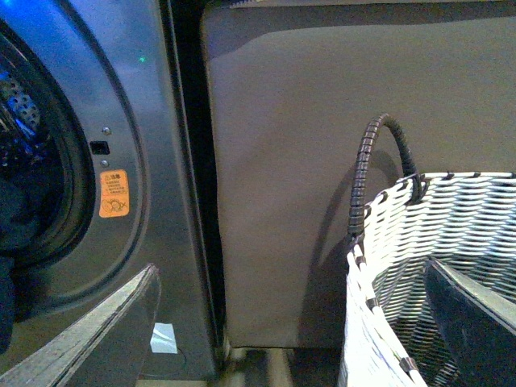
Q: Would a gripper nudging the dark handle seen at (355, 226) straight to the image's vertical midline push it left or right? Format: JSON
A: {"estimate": "left"}
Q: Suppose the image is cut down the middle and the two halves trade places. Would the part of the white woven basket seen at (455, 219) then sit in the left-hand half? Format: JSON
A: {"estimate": "yes"}
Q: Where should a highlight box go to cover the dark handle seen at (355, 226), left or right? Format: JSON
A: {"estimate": "right"}
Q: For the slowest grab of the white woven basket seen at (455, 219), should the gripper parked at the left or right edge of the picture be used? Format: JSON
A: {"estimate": "left"}
